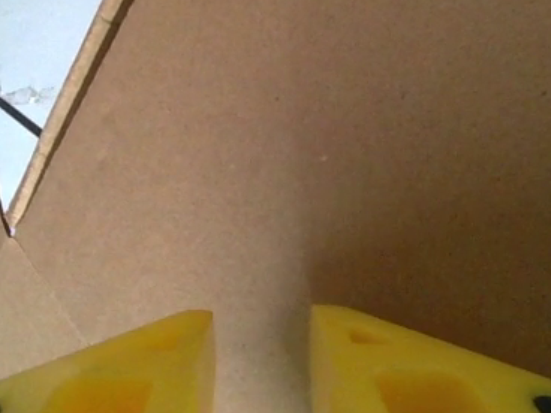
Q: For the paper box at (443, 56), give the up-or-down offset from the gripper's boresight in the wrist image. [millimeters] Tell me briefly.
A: Should be 42 millimetres up.
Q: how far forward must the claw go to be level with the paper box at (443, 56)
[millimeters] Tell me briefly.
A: It's 14 millimetres.
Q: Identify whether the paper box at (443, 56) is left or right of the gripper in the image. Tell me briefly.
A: Should be right.
